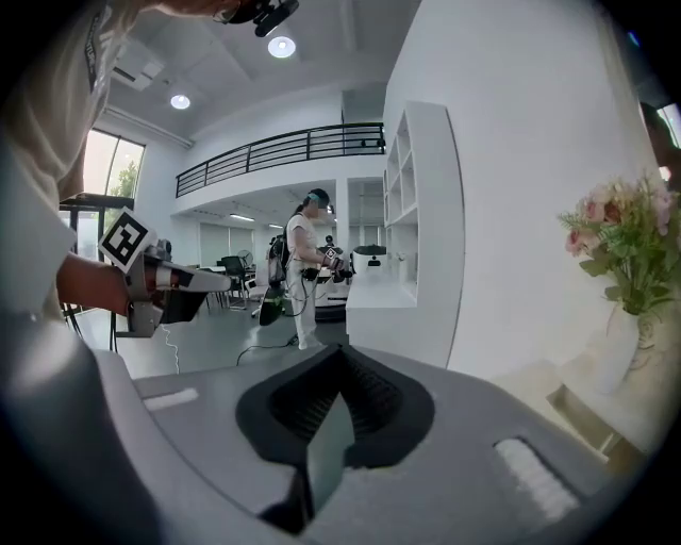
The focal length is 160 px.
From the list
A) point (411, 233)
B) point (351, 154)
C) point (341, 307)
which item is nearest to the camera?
point (411, 233)

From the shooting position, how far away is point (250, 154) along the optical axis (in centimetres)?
268.9

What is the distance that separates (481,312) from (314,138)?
3.52 m

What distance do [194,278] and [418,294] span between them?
78.8 cm

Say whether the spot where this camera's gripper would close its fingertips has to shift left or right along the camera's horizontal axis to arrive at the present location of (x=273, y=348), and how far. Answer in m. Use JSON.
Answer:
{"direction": "left", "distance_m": 0.690}

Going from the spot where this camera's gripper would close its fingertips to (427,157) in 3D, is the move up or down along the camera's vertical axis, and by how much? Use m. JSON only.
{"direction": "up", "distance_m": 0.582}

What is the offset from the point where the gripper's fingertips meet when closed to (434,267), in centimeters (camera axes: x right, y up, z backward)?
(44.1, 4.7, -58.2)

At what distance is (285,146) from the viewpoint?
262.9 cm

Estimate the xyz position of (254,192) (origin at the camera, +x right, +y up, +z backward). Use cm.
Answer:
(-170.8, 146.5, -278.9)

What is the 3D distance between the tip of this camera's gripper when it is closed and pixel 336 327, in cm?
199.7

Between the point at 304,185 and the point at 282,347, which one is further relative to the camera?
the point at 304,185

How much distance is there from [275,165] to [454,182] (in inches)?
124.52

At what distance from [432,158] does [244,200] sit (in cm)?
376.8

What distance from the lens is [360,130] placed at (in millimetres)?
2545

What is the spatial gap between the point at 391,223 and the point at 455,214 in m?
0.67

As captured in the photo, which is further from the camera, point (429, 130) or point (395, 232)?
point (395, 232)

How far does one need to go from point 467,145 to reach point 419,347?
100.9cm

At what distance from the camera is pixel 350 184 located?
280.8 cm

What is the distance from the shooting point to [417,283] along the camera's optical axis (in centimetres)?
71.2

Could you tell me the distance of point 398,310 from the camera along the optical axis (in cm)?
73.1

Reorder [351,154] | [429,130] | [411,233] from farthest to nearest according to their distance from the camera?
[351,154] > [411,233] > [429,130]

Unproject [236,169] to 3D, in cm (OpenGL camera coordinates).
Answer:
(-221.5, 204.6, -275.0)

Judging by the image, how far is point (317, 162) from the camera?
2.58 metres

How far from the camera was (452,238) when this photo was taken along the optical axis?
0.66 m

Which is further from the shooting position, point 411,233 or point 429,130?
point 411,233

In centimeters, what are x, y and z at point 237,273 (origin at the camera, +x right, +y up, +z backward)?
(-179.3, -11.6, -250.4)

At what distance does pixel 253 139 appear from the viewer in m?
2.65
